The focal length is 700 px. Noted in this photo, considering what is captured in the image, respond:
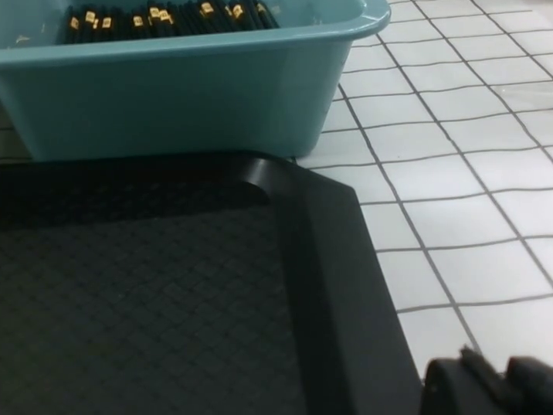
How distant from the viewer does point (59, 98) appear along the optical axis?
357 mm

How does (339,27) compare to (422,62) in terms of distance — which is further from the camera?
(422,62)

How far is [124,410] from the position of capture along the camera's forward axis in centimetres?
28.3

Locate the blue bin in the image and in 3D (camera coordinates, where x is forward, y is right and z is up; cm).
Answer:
(181, 96), at (37.0, -5.0, 5.9)

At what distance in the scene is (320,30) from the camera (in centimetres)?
34.9

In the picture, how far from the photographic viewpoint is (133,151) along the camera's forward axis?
0.402 meters

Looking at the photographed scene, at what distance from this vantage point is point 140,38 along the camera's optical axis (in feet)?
1.768

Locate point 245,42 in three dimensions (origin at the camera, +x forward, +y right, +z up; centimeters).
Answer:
(34.0, -1.5, 7.9)

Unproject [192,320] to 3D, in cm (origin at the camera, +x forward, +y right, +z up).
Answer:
(32.4, -3.9, -5.3)

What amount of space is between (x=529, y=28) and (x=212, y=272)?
388 millimetres

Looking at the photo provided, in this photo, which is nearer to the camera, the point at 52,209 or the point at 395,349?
the point at 395,349

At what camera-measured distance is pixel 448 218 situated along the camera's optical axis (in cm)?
39.7

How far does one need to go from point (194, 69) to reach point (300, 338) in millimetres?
144

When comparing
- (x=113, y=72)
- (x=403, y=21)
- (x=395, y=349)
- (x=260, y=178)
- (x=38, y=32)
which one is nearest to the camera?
(x=395, y=349)

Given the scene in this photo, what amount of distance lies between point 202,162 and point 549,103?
25.3cm

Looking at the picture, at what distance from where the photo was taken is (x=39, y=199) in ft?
1.284

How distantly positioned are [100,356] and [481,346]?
17.1 centimetres

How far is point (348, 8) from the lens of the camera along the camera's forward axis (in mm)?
397
